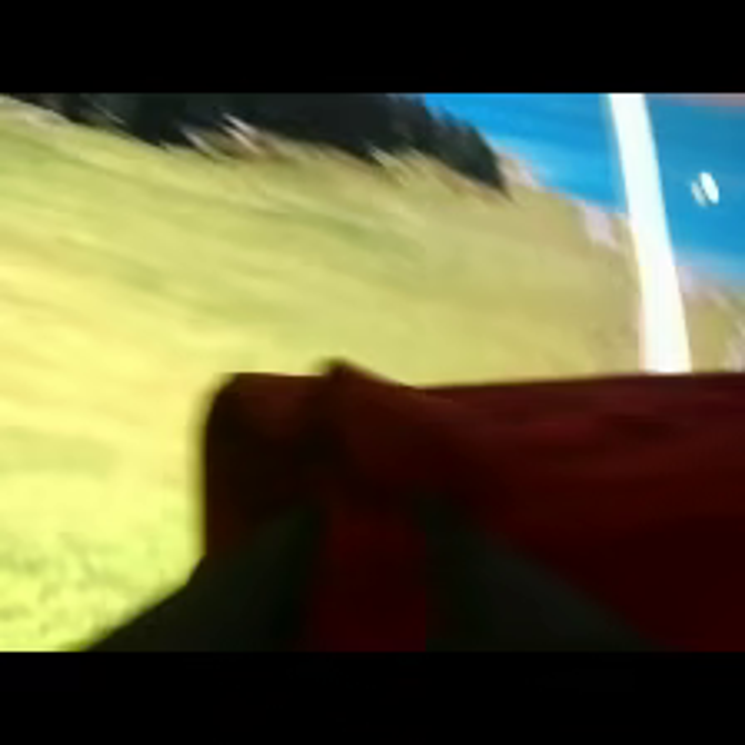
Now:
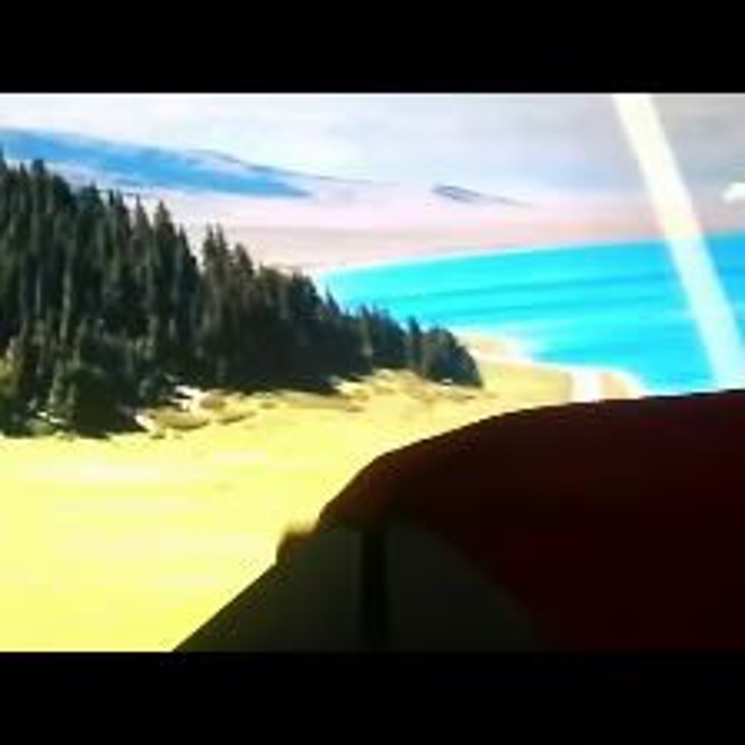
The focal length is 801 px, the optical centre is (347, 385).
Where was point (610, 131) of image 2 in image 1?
out of view
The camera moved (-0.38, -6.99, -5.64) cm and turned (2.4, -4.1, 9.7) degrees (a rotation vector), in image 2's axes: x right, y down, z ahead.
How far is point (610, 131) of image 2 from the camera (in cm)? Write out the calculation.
Same point in image 1: out of view, so can't triangulate
Estimated depth ≈ 47.1 cm
